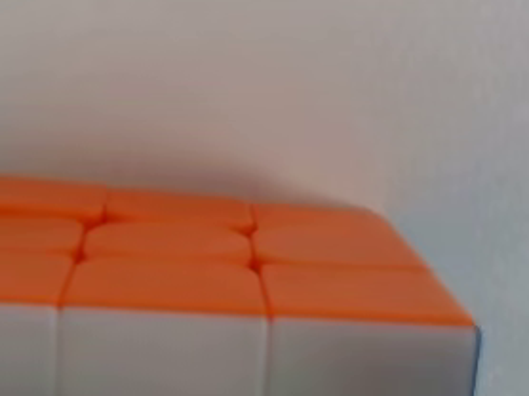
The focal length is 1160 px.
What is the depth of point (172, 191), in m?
0.152
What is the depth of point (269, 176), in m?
0.151
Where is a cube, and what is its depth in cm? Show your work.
Location: (375, 347)
Edge pixels: (266, 386), (470, 394)
Size in pixels = sqrt((470 - 266)^2 + (394 - 386)^2) = 204 px
Real size ≈ 1.8 cm
Depth = focal length * real size / size in pixels = 1160 * 1.8 / 204 = 10.2 cm
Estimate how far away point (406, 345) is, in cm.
10.4
